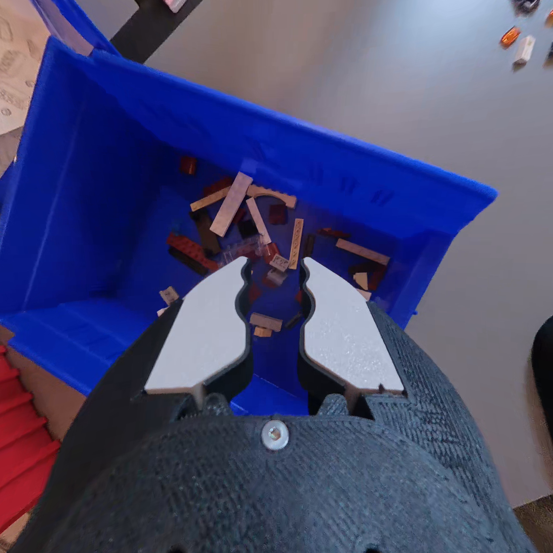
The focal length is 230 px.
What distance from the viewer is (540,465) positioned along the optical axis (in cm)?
19.9

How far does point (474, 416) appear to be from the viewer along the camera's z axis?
20.7 centimetres

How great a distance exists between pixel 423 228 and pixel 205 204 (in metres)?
0.197

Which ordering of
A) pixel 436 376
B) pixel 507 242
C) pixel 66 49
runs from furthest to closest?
pixel 507 242 > pixel 66 49 > pixel 436 376

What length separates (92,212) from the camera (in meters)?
0.215

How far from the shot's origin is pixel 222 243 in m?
0.242

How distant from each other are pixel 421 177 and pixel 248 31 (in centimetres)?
23.9

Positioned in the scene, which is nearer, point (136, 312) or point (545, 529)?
point (136, 312)

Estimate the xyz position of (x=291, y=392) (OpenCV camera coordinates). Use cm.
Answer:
(1.5, 11.8, 23.7)

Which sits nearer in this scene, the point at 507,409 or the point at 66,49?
the point at 66,49

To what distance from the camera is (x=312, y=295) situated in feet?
0.320

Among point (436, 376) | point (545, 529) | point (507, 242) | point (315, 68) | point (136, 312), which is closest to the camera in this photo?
point (436, 376)

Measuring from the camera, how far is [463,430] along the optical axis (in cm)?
5.5

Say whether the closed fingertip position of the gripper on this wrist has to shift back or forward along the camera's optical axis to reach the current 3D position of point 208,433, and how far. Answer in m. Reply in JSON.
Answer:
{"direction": "back", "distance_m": 0.094}

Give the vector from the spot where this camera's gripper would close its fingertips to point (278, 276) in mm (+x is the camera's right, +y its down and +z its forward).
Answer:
(2, 9, 80)

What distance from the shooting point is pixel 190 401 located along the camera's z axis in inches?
2.45

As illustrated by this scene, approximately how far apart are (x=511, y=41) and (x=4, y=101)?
1.461 feet

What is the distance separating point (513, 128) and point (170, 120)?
10.91 inches

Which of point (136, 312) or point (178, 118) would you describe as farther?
point (136, 312)

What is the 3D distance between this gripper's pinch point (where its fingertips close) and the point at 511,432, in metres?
0.257

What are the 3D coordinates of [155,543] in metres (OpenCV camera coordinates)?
(-0.019, 0.042, 0.037)

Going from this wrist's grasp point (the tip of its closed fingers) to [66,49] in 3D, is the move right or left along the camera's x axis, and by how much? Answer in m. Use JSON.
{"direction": "left", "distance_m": 0.138}

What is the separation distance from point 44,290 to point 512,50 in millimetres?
443

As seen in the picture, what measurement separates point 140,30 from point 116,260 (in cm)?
24.6

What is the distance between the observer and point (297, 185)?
19.3 centimetres

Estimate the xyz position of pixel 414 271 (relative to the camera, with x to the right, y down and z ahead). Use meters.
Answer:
(0.098, -0.004, 0.165)

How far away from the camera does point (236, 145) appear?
17.5 centimetres
